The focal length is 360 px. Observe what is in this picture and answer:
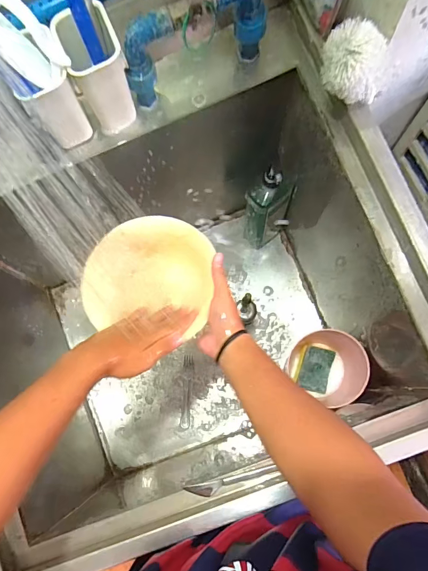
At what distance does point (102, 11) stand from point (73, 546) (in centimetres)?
68.8

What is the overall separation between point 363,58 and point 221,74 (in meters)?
0.241

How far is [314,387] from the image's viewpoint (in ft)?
2.487

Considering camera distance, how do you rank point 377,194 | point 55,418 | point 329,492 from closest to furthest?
point 329,492, point 55,418, point 377,194

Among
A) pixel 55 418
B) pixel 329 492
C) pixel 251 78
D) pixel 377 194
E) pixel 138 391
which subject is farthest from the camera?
pixel 138 391

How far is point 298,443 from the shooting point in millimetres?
345

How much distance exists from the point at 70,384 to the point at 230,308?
226 millimetres

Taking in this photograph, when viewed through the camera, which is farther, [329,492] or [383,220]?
[383,220]

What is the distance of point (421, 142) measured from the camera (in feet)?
2.373

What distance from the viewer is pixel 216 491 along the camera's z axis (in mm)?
442

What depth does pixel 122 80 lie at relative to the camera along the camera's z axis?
1.757 feet

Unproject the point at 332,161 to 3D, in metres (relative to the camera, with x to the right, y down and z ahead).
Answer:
(0.173, -0.172, 0.598)

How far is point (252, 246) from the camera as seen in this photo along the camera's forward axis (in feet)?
3.056

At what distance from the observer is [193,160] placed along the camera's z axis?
2.814 feet

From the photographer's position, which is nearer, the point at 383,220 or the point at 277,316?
the point at 383,220

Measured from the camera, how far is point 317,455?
0.326 m

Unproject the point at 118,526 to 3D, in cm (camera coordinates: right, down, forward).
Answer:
(-13.0, 32.7, 43.1)

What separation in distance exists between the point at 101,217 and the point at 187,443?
52.9 centimetres

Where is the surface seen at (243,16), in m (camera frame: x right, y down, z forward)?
(0.035, -0.337, 0.558)

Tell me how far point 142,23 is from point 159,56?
0.342 ft

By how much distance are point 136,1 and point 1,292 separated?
0.499 meters

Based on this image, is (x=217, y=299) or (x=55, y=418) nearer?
(x=55, y=418)

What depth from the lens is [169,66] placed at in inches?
24.91
